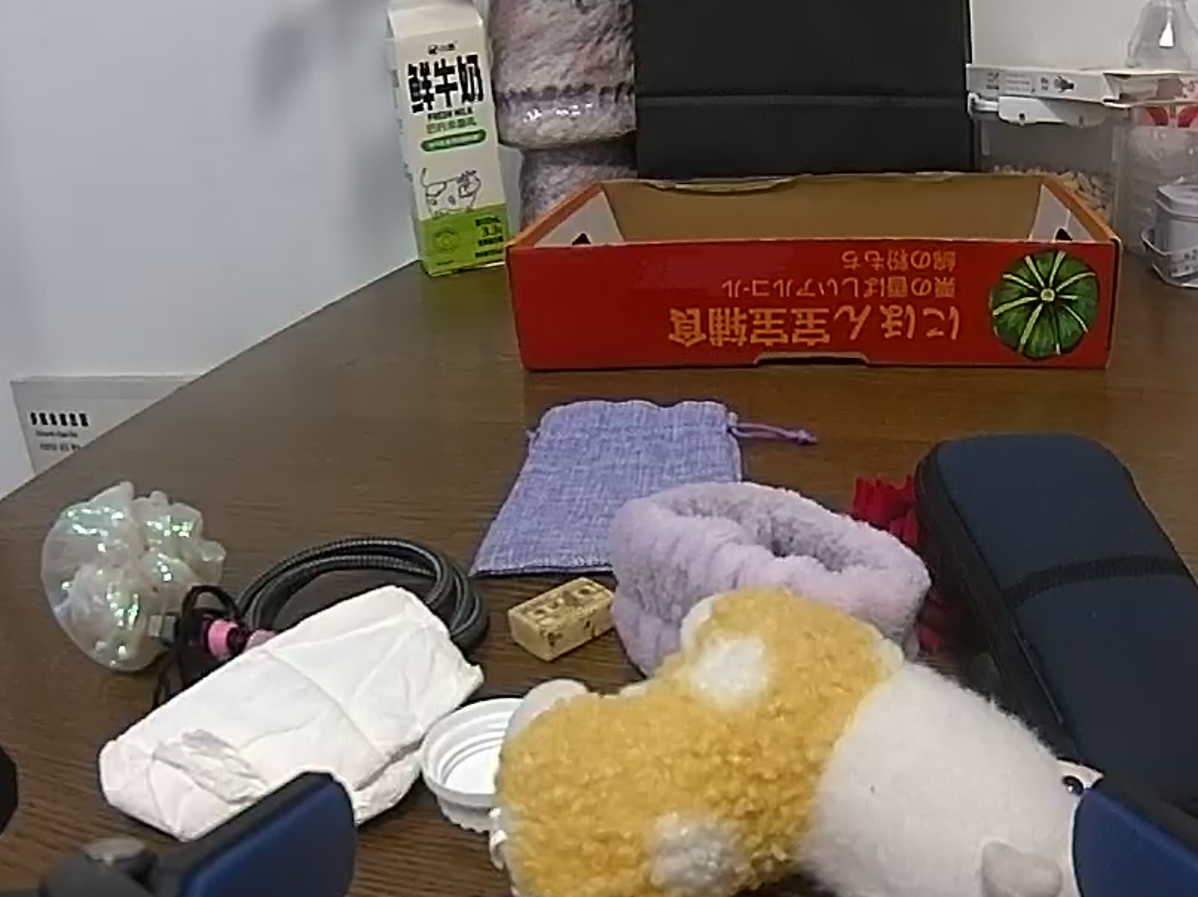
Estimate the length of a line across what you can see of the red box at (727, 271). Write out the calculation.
True span: about 32.0 cm
Opposite edges: (510, 272), (1117, 270)
Span in pixels = sqrt((1117 - 510)^2 + (272 - 270)^2) = 607 px
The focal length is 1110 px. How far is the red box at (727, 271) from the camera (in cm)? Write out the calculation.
Depth = focal length * true span / span in pixels = 1110 * 32.0 / 607 = 58.5 cm
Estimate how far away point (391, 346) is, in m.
0.67
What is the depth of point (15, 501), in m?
0.50
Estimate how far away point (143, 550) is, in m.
0.34
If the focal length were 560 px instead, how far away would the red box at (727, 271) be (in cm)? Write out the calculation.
Depth = focal length * true span / span in pixels = 560 * 32.0 / 607 = 29.5 cm
